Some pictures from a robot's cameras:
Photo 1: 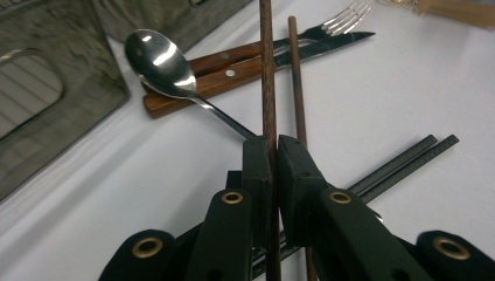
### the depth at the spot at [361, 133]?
Roughly 17.2 centimeters.

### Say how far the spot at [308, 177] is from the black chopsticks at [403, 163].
Roughly 11.8 centimeters.

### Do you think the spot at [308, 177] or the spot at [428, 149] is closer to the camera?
The spot at [308, 177].

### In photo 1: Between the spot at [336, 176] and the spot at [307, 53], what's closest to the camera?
The spot at [336, 176].

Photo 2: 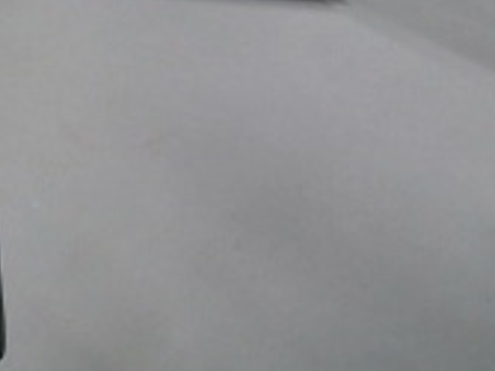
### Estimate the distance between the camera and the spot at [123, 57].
Roughly 18.3 centimeters.

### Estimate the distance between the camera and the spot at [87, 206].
Roughly 15.3 centimeters.

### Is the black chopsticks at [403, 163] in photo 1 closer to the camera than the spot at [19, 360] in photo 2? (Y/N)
N.

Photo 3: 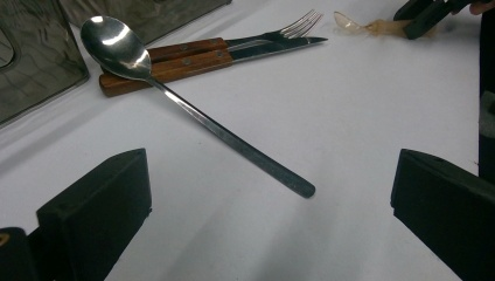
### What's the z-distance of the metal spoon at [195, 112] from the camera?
Roughly 16.9 centimeters.

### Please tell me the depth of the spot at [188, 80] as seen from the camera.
Roughly 19.4 centimeters.

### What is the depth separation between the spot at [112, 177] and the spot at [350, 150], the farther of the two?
Roughly 10.5 centimeters.

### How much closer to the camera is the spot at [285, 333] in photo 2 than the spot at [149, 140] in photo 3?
2.5 centimeters.

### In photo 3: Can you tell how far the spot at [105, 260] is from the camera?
Roughly 6.5 centimeters.

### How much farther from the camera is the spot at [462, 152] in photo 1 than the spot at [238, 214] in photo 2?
2.2 centimeters.

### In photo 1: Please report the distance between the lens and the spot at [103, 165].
Roughly 14.5 centimeters.

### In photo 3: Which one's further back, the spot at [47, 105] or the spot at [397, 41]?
The spot at [397, 41].

